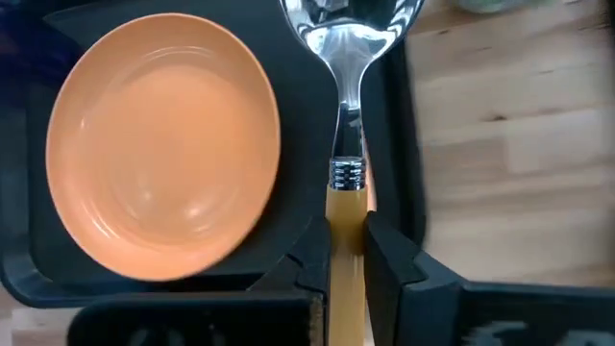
Operator: Report the depth value at the surface at (433, 148). I need it in centimeters. A rough figure will do. Tell me briefly.
Robot: Along the camera's viewing axis, the surface at (433, 148) is 28 cm out.
Operator: Looking at this photo, what's the depth of the surface at (36, 315), in centimeters? A rough figure will do. Tell me briefly.
Robot: In camera coordinates, the surface at (36, 315) has a depth of 36 cm.
Operator: Any idea how far the surface at (36, 315) is from the surface at (244, 276), in centimeters? A rough figure will do. Tell me briefly.
Robot: The 3D distance between the surface at (36, 315) and the surface at (244, 276) comes to 27 cm.
Operator: Could you estimate how far the surface at (243, 208) is from the camera, in centimeters? A rough figure will do. Tell me briefly.
Robot: Seen from the camera, the surface at (243, 208) lies at a depth of 29 cm.
Operator: I need the actual distance from the surface at (201, 257) to the surface at (433, 148), not the on-screen one. I need it in centimeters. A rough figure will do. Tell me briefly.
Robot: From the surface at (201, 257) to the surface at (433, 148) it is 23 cm.
